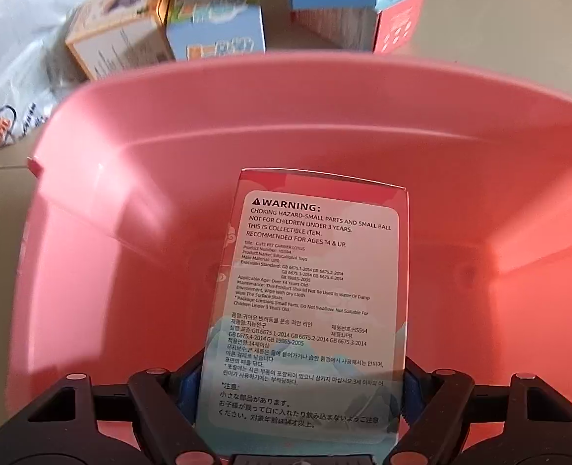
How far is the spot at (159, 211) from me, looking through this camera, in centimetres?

21

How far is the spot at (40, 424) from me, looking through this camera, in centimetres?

6

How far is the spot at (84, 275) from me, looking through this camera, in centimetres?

15

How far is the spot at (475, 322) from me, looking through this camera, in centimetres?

22

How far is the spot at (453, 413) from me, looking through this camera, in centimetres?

7

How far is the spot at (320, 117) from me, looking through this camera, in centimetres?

16

